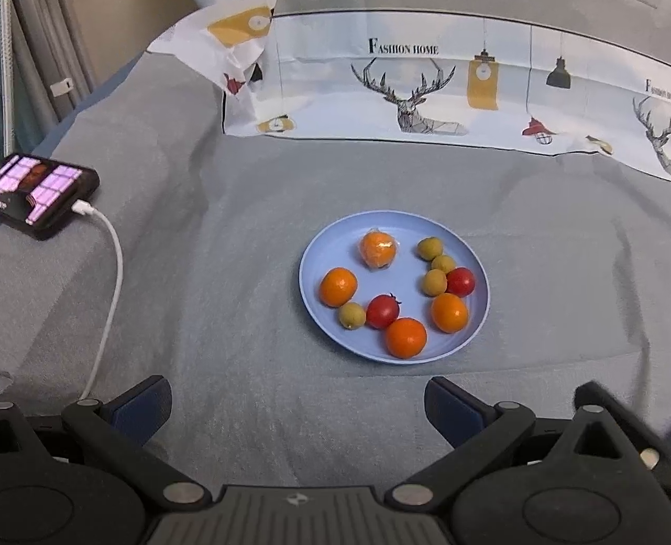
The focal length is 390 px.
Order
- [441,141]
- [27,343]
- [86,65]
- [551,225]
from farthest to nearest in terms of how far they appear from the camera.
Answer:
[86,65]
[441,141]
[551,225]
[27,343]

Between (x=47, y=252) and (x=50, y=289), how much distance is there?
3.4 centimetres

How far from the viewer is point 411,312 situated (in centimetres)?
38.3

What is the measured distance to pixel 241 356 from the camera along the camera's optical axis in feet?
1.154

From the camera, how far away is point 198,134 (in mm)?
428

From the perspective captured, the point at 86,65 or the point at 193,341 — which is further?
the point at 86,65

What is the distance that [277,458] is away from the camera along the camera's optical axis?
0.292 metres

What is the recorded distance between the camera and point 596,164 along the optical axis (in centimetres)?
55.7

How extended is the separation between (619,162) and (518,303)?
440mm

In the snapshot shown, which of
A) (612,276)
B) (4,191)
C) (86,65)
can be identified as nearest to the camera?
(4,191)

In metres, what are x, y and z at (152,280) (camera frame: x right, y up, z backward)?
(-0.170, -0.006, -0.334)

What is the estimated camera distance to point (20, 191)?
0.252m

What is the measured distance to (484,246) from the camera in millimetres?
451

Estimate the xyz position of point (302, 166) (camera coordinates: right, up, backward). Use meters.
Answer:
(-0.046, 0.153, -0.544)

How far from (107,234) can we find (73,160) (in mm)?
106

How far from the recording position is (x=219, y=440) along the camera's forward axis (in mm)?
299

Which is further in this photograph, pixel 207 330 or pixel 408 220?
pixel 408 220

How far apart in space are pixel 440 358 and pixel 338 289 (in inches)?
4.63

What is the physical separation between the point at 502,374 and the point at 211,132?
1.473 ft

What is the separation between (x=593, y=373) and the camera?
334 mm

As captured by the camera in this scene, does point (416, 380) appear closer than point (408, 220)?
Yes

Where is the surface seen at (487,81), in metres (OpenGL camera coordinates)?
(0.291, 0.358, -0.632)

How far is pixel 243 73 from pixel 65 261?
47.5 centimetres
